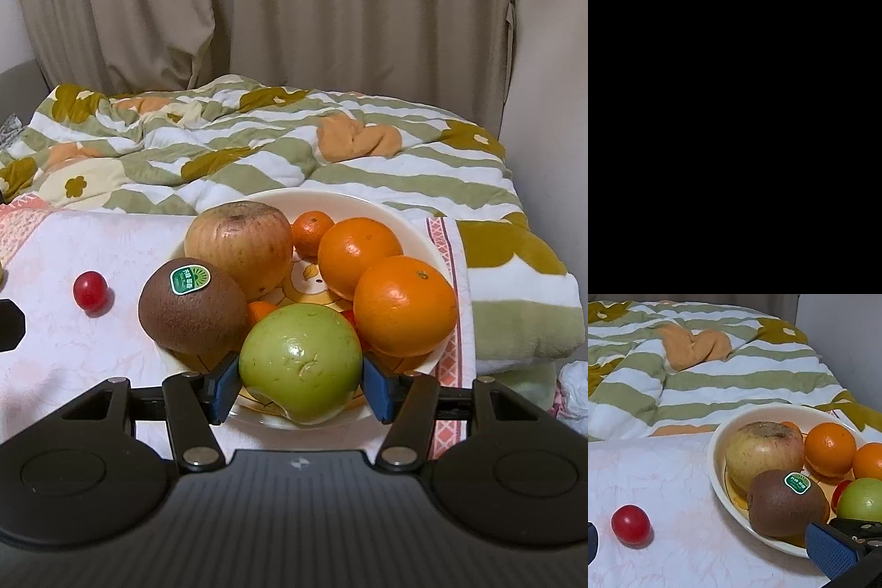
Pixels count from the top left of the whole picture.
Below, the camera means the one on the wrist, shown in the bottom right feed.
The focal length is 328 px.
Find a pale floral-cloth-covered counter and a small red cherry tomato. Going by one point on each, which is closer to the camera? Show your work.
Pale floral-cloth-covered counter: at (657, 478), depth ≈ 31.6 cm
Small red cherry tomato: at (630, 525), depth ≈ 25.1 cm
Depths: 25.1 < 31.6
Closer to the camera: small red cherry tomato
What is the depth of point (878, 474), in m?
0.27
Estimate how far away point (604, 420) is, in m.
0.59
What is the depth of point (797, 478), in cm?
23.4
